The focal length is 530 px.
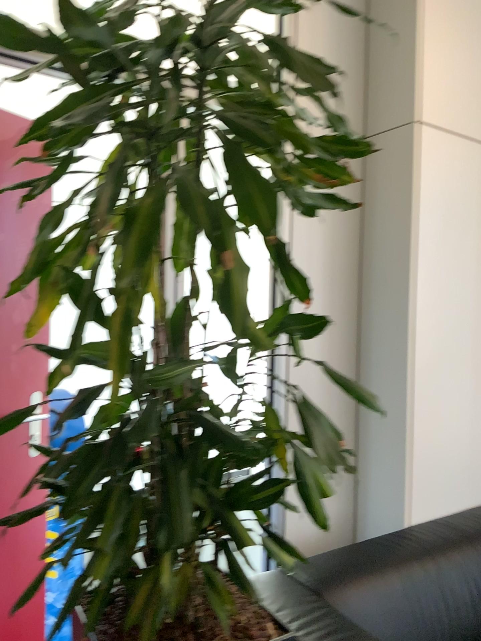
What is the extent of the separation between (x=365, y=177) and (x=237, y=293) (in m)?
1.54

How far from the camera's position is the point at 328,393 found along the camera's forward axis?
2.11 meters

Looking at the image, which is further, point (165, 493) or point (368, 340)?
point (368, 340)

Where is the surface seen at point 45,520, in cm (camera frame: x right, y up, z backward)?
(-71, -73, -193)

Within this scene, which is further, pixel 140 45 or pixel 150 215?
pixel 140 45

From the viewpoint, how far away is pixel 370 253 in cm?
212

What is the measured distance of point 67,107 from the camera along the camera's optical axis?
1.00m

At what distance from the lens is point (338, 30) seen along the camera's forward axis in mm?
2068

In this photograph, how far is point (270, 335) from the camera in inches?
39.5

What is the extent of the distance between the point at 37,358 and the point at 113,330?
127 cm

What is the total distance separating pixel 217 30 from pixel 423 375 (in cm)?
146

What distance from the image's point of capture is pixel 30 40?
39.8 inches

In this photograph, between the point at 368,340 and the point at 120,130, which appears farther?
the point at 368,340

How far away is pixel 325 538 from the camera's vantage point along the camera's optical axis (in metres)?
2.07

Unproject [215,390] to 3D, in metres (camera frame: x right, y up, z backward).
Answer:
(-0.06, -0.18, -1.30)

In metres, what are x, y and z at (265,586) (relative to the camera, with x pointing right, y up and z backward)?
(0.07, -0.74, -1.48)

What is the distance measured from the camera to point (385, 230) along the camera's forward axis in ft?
6.80

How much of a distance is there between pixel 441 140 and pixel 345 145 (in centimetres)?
117

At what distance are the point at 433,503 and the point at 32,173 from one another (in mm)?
1999

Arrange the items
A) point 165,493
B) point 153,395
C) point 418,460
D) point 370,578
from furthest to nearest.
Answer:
point 418,460, point 370,578, point 153,395, point 165,493

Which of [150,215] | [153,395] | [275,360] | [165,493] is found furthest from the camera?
[275,360]

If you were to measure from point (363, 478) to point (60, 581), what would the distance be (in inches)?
48.9

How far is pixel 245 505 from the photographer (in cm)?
107
